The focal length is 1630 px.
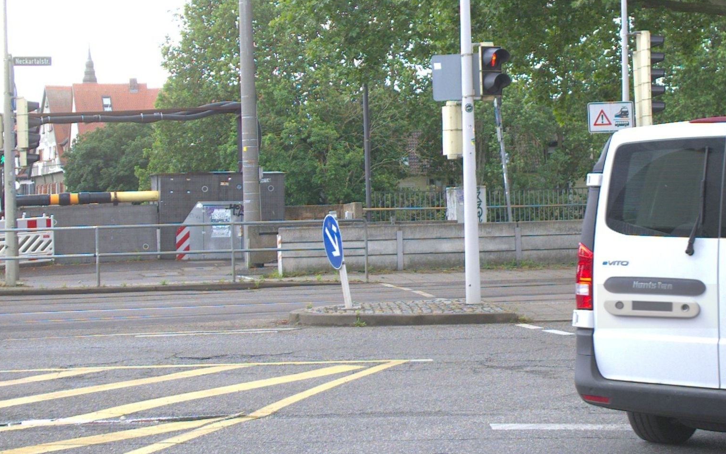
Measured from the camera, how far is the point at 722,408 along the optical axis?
8.05m

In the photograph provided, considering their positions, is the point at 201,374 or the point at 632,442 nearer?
the point at 632,442

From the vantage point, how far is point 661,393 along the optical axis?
8290mm

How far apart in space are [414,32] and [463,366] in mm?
21170

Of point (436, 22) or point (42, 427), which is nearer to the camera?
point (42, 427)

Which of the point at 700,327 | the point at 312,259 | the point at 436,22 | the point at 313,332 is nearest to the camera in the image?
the point at 700,327

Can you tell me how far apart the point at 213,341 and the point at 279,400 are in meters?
4.48

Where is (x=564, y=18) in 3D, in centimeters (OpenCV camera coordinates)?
(507, -520, 4105)

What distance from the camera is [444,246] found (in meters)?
28.2

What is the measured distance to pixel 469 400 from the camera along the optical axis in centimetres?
1163

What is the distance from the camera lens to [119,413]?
1113 cm

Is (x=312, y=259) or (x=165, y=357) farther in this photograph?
(x=312, y=259)

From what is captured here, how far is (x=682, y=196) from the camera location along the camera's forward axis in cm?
951

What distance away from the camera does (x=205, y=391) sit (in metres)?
12.2

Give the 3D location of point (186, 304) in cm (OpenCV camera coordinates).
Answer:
(-230, 100, 2116)

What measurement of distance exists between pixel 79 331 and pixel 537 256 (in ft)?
41.0

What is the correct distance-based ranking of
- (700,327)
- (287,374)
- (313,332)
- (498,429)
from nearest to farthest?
(700,327)
(498,429)
(287,374)
(313,332)

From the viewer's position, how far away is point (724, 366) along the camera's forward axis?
8064mm

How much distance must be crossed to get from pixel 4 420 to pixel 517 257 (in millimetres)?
18292

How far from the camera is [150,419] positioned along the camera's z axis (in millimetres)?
10833

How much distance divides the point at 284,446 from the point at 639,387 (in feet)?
7.74

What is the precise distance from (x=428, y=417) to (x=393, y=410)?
31 cm

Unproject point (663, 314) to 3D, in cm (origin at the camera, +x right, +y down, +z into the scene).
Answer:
(152, 44, 825)
